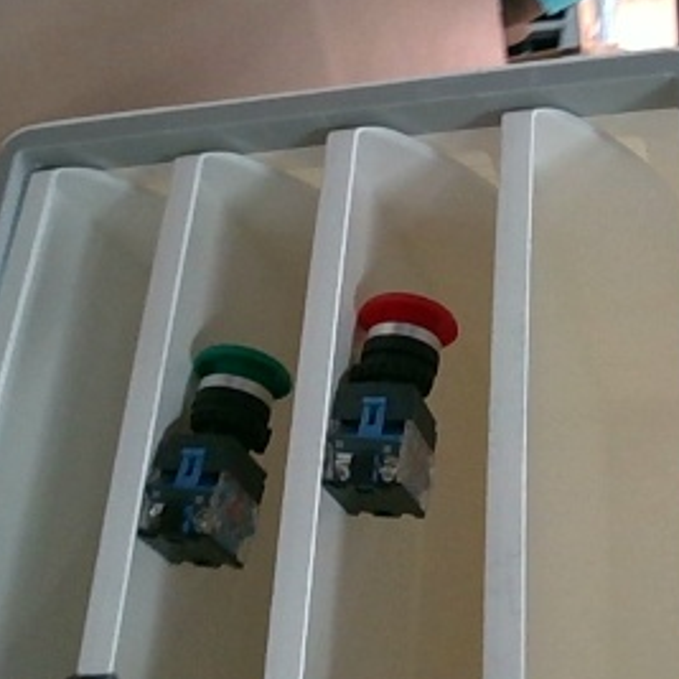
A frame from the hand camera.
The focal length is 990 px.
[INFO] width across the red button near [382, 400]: 0.035m
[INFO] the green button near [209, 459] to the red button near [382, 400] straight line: 0.064m
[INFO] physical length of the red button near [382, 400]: 0.080m
